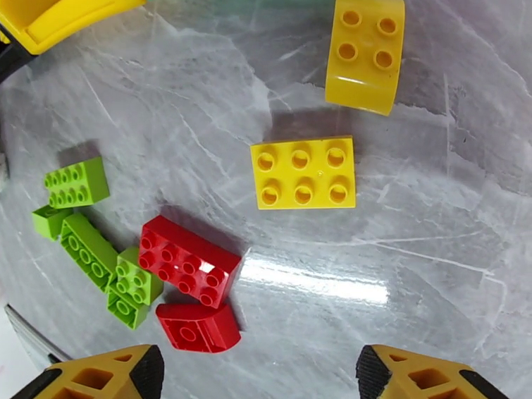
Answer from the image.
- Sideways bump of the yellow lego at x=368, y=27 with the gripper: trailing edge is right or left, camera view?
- left
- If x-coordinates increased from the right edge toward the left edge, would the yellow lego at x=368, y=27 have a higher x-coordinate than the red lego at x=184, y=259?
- no
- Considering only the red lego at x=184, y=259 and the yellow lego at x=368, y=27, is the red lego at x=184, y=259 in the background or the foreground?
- the background
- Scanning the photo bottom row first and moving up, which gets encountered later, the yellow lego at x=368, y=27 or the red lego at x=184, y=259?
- the yellow lego
